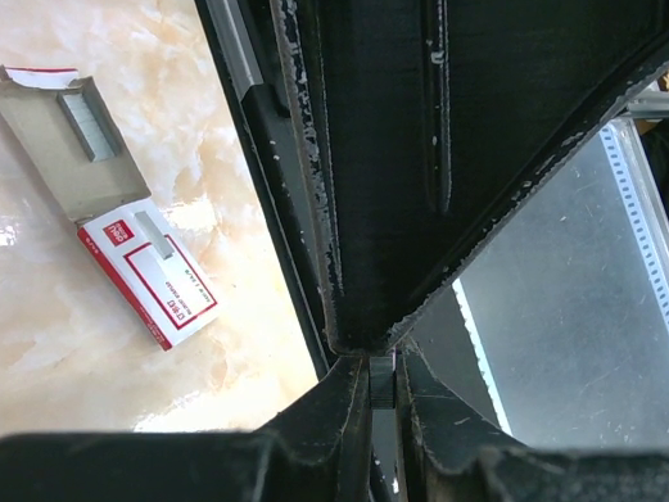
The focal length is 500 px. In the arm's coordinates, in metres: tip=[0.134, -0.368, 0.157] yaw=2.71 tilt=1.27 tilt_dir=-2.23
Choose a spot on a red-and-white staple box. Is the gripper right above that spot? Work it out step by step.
Red-and-white staple box: at (154, 277)
Where the gripper would land: (219, 393)
Error right in the image ≈ -0.044 m
Error up in the image ≈ 0.049 m
Image right, in the arm's axes = (cos(yaw), sin(yaw)) = (cos(2.71), sin(2.71)) = (-0.908, 0.418)
Image up, in the arm's axes = (-sin(yaw), cos(yaw)) = (-0.418, -0.908)
Move = error right · image right + error up · image up = -0.044 · (-0.908, 0.418) + 0.049 · (-0.418, -0.908) = (0.019, -0.063) m
Goal = tip + move = (0.134, -0.368) + (0.019, -0.063) = (0.153, -0.431) m
Length of the move = √(0.019² + (-0.063)²) = 0.066 m
Lined up (within 0.02 m)? 0.066 ≥ 0.02, so no
